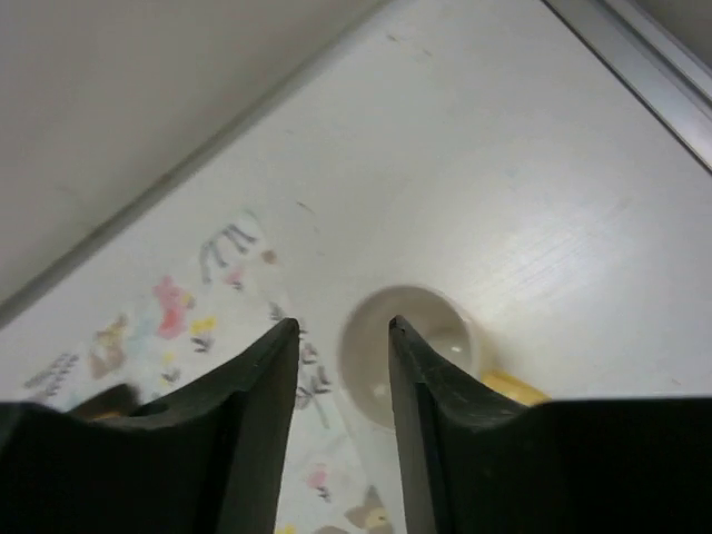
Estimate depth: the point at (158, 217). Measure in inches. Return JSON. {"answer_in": 19.4}
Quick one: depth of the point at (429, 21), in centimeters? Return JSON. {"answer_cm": 39.9}
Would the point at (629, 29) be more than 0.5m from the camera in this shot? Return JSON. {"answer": false}
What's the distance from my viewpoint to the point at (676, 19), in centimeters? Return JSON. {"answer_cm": 31.5}
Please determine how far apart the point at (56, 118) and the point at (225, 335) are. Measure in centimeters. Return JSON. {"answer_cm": 25.9}
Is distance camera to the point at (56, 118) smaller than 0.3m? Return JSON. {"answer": false}
